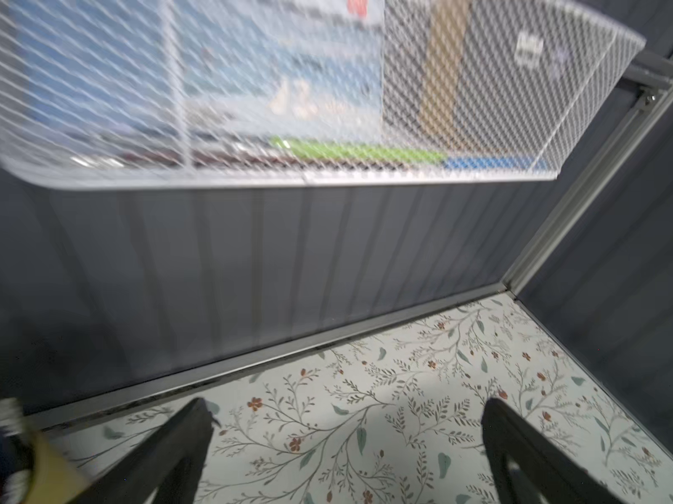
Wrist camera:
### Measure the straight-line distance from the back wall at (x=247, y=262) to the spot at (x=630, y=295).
69.4 centimetres

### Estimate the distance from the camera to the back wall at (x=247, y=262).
33.5 centimetres

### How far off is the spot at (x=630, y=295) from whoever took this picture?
52.2 centimetres

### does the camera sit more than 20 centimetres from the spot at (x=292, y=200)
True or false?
True

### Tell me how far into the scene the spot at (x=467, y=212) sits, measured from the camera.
45.6 centimetres

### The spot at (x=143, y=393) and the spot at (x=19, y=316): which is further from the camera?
The spot at (x=143, y=393)

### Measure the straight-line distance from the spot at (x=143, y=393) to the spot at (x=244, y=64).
41.0 centimetres

